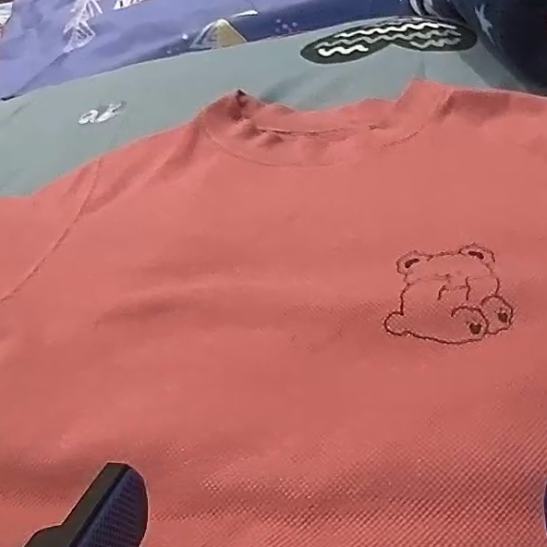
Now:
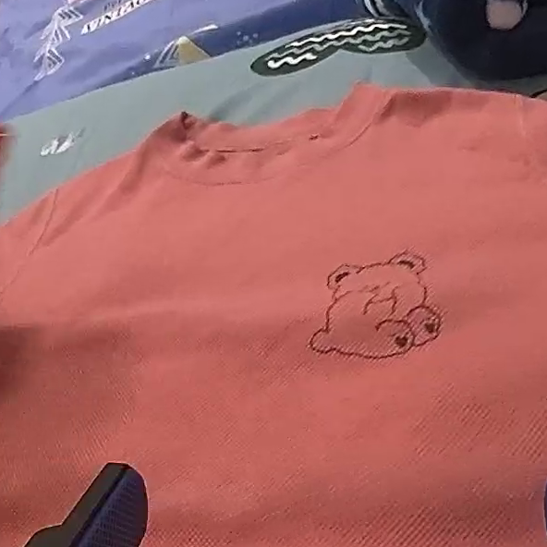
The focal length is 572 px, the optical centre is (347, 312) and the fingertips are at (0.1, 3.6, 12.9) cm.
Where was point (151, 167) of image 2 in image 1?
[203, 143]
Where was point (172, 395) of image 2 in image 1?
[236, 370]
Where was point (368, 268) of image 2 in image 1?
[438, 256]
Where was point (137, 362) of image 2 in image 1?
[197, 335]
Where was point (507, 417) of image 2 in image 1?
out of view
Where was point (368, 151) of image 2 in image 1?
[429, 144]
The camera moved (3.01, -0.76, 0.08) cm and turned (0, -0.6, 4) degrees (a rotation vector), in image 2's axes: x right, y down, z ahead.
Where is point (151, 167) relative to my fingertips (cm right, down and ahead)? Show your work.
Match in image 1: (203, 143)
Lens distortion: too large to triangulate
Depth by eye ≈ 33.0 cm
Right of the camera ≈ -12.1 cm
Down from the camera ≈ -8.9 cm
Offset = (right, down, depth) - fingertips = (-12.1, -8.9, 33.0) - (0.1, 3.6, 12.9) = (-12.2, -12.5, 20.1) cm
Between the fingers? no
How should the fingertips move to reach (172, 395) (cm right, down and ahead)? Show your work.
Match in image 1: (236, 370)
Lens distortion: too large to triangulate
Depth by eye ≈ 21.2 cm
Right of the camera ≈ -6.8 cm
Down from the camera ≈ 3.2 cm
Offset = (right, down, depth) - fingertips = (-6.8, 3.2, 21.2) - (0.1, 3.6, 12.9) = (-6.9, -0.4, 8.3) cm
Between the fingers? no
